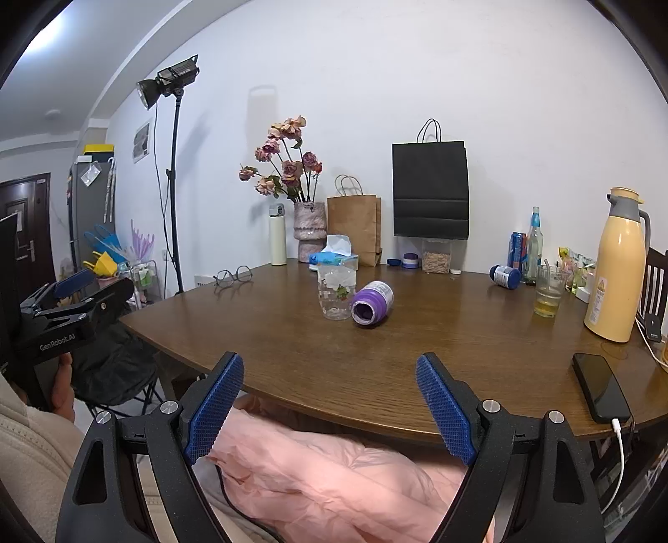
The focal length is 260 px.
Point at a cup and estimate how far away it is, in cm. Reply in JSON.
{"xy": [550, 280], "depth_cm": 41.2}
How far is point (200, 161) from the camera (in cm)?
127.5
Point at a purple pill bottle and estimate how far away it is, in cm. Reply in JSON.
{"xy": [372, 302], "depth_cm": 41.8}
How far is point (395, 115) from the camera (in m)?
0.814
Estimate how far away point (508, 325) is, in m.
0.407
